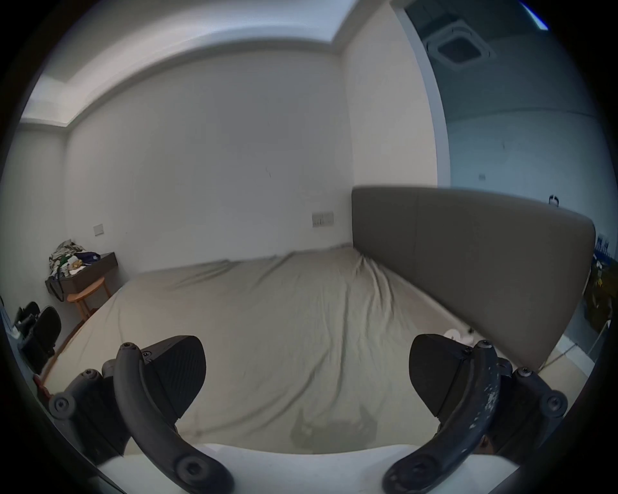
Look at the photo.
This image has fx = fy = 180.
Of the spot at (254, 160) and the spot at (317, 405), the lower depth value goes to the spot at (317, 405).
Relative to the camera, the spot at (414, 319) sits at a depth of 611mm.
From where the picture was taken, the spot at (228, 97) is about 1005mm away.
